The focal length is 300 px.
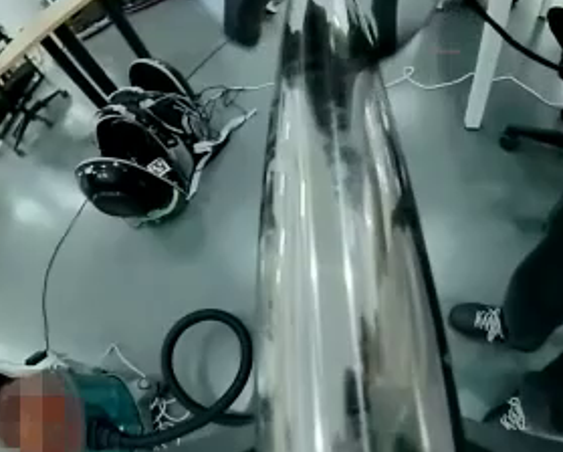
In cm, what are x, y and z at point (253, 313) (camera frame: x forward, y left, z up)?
(102.4, 10.2, -29.4)

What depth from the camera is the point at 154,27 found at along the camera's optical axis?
269.0cm

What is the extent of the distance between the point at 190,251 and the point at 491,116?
4.515ft

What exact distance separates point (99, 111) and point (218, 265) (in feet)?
2.52

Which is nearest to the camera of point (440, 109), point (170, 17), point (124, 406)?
point (124, 406)

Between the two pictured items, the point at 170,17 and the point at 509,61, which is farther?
the point at 170,17

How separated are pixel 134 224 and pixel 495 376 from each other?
1.55 metres

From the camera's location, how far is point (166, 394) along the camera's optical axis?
994mm

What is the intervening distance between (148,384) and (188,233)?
1.956 ft

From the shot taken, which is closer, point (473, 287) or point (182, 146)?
point (473, 287)

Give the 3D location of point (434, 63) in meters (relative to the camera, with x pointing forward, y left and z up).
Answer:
(1.342, -0.728, 0.855)

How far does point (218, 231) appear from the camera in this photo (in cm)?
123.6

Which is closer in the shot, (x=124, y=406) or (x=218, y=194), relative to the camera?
(x=124, y=406)

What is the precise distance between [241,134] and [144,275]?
759 millimetres

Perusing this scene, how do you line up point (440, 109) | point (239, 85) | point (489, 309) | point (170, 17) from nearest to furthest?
point (489, 309) < point (440, 109) < point (239, 85) < point (170, 17)

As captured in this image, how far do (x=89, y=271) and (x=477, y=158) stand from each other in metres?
1.76

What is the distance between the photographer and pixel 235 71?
1.77m

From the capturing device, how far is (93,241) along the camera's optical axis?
4.873 ft

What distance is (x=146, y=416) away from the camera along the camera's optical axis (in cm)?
91.6

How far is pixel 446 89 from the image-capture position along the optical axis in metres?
1.23

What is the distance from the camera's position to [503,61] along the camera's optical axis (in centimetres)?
122.4

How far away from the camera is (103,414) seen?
779 mm

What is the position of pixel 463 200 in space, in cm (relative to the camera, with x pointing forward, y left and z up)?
(95.0, -63.0, 10.4)
